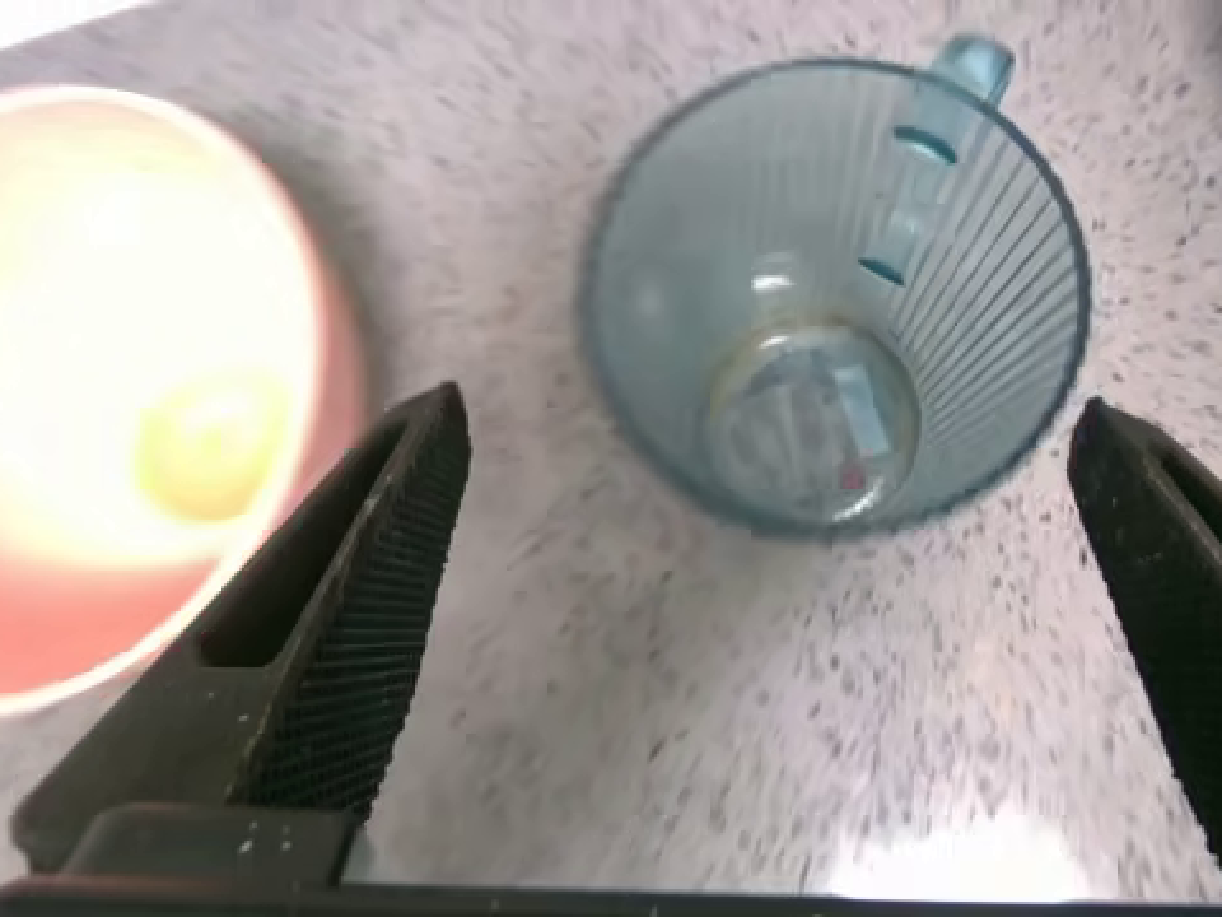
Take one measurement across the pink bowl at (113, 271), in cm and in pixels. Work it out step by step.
True size ≈ 13.5 cm
Opposite edges: (131, 95), (131, 666)
Size in pixels = 666 − 95 = 571 px
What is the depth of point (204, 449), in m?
0.255
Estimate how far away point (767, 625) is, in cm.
23.2
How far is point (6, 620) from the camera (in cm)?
20.6
